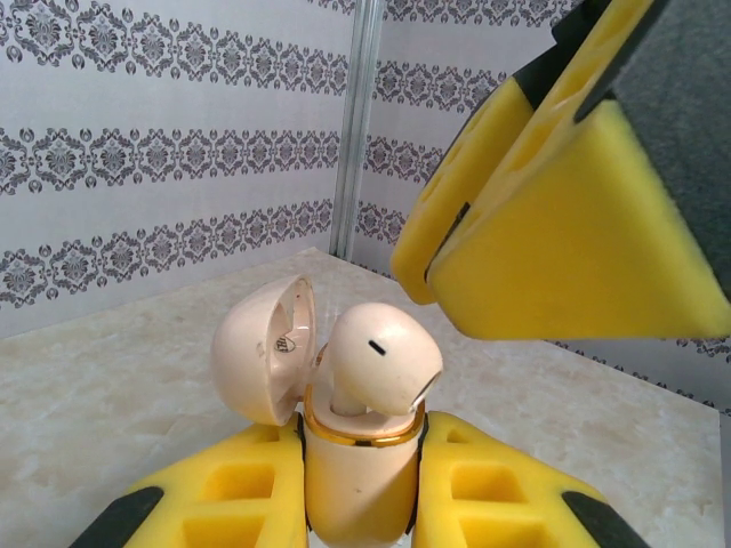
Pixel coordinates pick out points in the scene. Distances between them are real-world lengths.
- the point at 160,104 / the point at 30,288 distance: 11.0 inches
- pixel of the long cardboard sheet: long cardboard sheet not visible
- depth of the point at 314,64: 30.3 inches
